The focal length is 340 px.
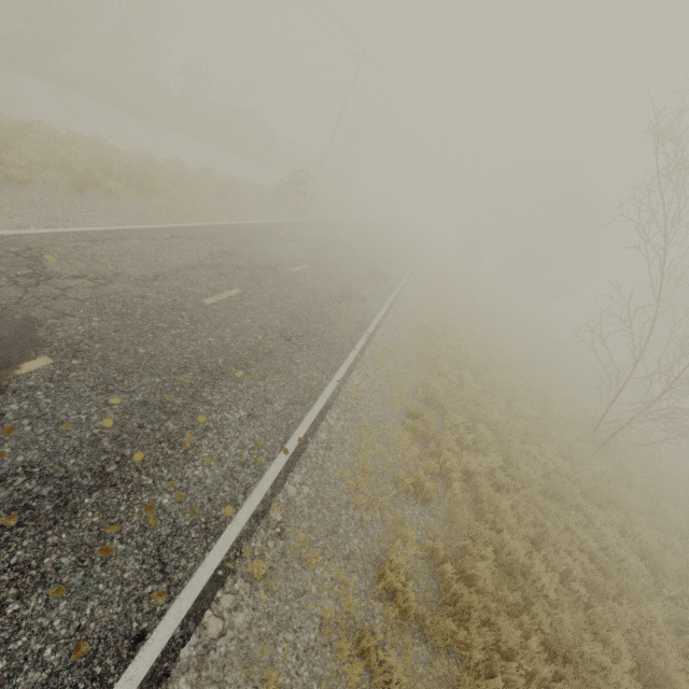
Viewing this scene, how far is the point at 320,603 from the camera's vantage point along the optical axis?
444 centimetres

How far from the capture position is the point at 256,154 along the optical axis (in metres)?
34.8

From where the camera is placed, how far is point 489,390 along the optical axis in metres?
12.6

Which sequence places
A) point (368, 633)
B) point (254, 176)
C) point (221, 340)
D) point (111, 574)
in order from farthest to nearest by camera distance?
point (254, 176) > point (221, 340) > point (368, 633) > point (111, 574)

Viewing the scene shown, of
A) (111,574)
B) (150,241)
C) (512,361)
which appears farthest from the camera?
(512,361)

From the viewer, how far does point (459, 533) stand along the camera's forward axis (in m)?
6.70

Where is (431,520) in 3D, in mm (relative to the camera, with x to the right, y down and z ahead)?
(1642, 3335, 6527)

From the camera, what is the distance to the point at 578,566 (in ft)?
24.6

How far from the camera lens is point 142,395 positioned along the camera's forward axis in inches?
210

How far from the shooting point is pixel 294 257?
14.2m

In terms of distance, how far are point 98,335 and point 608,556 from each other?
40.0 ft

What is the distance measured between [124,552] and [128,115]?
29.0m

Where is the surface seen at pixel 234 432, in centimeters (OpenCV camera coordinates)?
(-182, 145, 568)

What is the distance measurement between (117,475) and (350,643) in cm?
350

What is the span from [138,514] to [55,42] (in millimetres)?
30325

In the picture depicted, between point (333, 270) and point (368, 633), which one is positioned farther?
point (333, 270)

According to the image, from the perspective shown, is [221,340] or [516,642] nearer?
[516,642]

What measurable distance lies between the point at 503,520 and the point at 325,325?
264 inches

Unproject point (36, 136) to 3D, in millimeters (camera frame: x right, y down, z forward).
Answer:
(-10303, -6959, 11508)

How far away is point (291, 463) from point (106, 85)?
32522 millimetres

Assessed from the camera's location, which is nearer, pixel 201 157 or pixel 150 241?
pixel 150 241

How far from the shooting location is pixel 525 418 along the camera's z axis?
39.4 feet

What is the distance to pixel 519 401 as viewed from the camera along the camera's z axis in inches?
531
